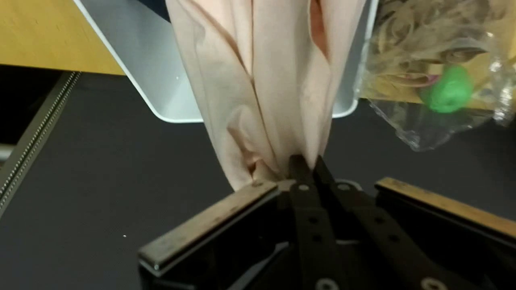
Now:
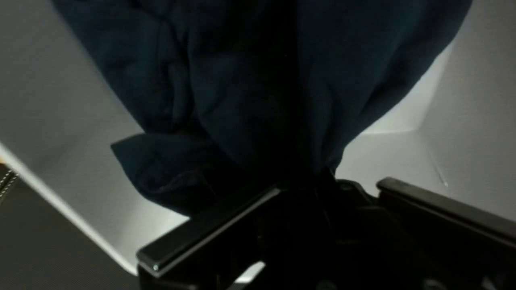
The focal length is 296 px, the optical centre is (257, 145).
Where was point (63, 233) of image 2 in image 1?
[115, 113]
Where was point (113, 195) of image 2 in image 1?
[148, 69]
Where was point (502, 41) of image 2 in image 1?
out of view
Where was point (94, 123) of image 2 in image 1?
[135, 25]
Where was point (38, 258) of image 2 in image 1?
[102, 126]
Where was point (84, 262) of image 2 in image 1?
[131, 129]
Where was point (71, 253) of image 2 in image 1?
[122, 124]
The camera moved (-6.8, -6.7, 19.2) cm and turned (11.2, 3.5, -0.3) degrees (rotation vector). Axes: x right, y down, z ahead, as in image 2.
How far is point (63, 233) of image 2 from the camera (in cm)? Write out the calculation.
Match in image 1: (115, 113)
Lens distortion: small
Without the rotation = (115, 113) rotated by (-11.2, -3.5, 0.3) degrees = (92, 170)
Parallax in y = 170 − 233 = -63 px
Pixels from centre = 170 − 145 = 25 px
Depth = (focal length × move down − pixels from centre × move ahead) / parallax = (296 × (-6.7) − 25 × 19.2) / (-63) = (-1983.2 − 480) / (-63) = -2463.2 / (-63) = 39.1 cm
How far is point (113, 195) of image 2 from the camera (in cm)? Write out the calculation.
Match in image 1: (148, 69)
Lens distortion: small
Without the rotation = (148, 69) rotated by (-11.2, -3.5, 0.3) degrees = (131, 127)
Parallax in y = 127 − 195 = -68 px
Pixels from centre = 127 − 145 = -18 px
Depth = (focal length × move down − pixels from centre × move ahead) / parallax = (296 × (-6.7) − (-18) × 19.2) / (-68) = (-1983.2 − (-345.6)) / (-68) = -1637.6 / (-68) = 24.1 cm
